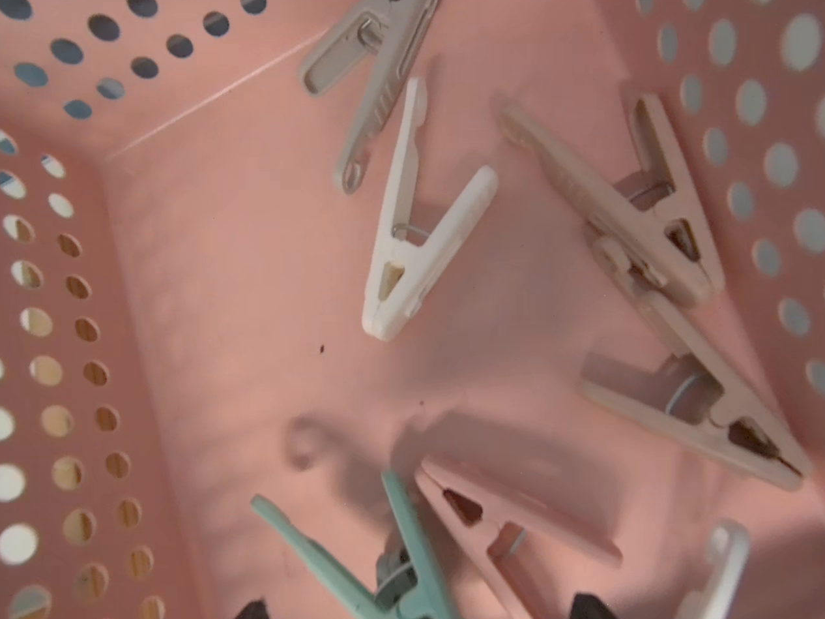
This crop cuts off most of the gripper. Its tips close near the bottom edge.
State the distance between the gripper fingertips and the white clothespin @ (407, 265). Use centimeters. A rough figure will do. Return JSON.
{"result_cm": 9}
